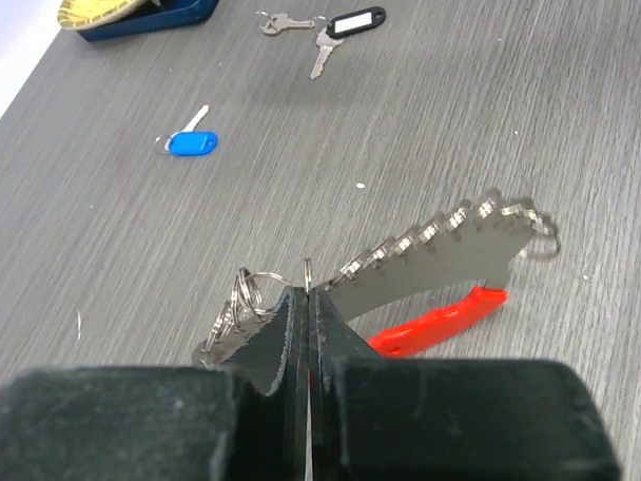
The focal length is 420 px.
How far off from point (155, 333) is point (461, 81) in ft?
0.872

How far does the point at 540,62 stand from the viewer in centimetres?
25.4

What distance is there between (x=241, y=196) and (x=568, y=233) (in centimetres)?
20.8

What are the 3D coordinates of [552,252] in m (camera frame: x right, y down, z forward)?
(0.117, 0.006, 0.208)

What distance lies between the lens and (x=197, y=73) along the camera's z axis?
387 millimetres

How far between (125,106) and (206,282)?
0.780 ft

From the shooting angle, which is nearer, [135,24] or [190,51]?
[190,51]

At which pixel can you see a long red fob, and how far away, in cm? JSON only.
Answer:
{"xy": [439, 321], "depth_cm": 19.6}

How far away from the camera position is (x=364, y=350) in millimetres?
89

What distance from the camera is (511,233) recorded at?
16.3 cm

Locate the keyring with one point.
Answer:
[193, 143]

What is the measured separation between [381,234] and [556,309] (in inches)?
3.90

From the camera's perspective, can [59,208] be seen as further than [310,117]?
Yes

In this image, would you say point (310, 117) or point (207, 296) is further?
point (310, 117)

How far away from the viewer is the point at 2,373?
32.5cm

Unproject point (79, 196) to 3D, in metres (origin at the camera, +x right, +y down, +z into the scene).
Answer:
(-0.224, -0.041, 0.381)

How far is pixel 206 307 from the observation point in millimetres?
276

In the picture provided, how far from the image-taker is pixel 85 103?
0.445 meters

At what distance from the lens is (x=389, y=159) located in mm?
267
